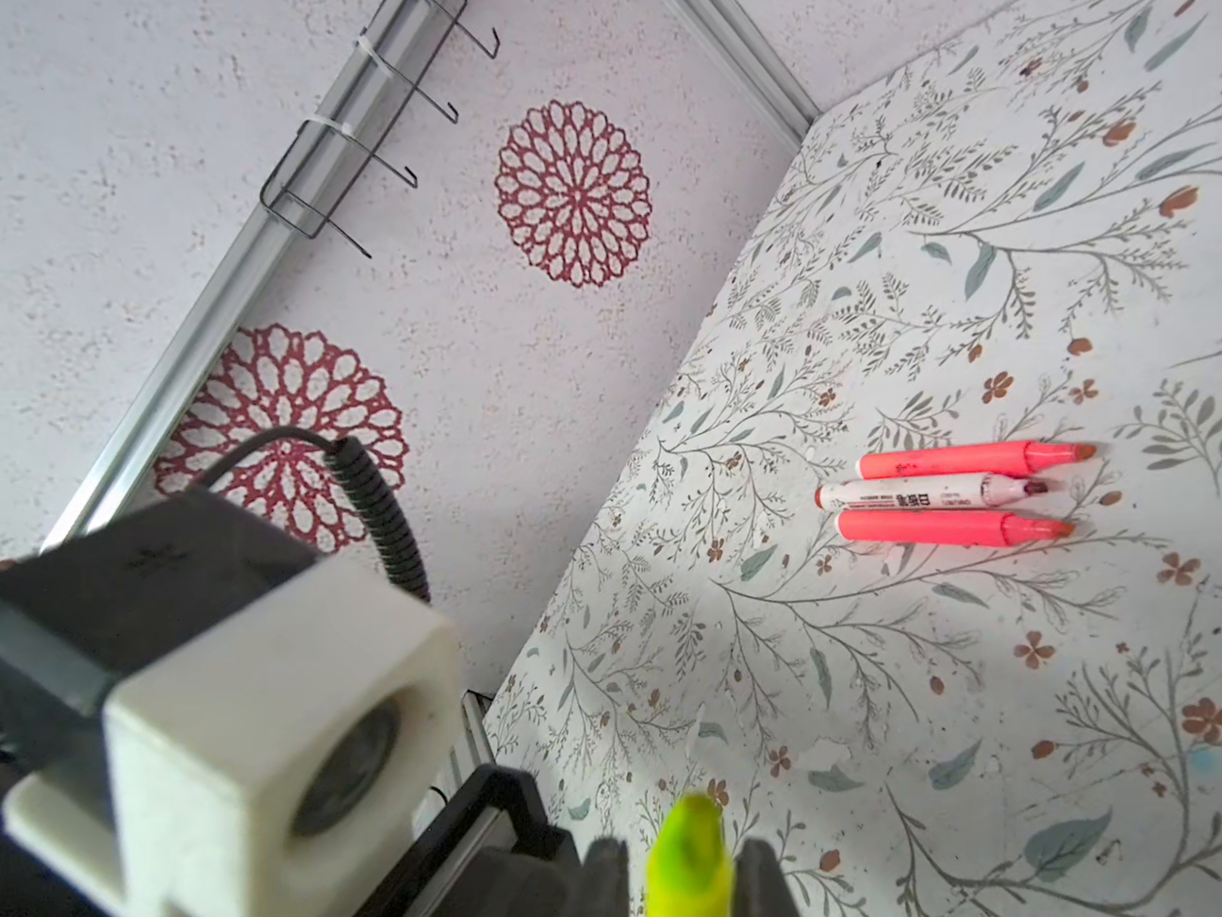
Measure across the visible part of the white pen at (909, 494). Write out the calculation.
Physical size ≈ 12.2 cm
Opposite edges: (817, 499), (1047, 487)
Size in the image = √((1047 - 817)² + (499 - 487)²) = 230 px
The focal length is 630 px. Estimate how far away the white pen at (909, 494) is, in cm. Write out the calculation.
Distance from the camera = focal length · physical size / size in the image = 630 · 12.2 / 230 = 33.4 cm
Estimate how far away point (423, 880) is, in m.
0.133
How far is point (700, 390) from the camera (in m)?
0.599
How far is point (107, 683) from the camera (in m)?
0.060
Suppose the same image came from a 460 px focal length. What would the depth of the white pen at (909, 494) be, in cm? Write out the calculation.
Distance from the camera = focal length · physical size / size in the image = 460 · 12.2 / 230 = 24.4 cm
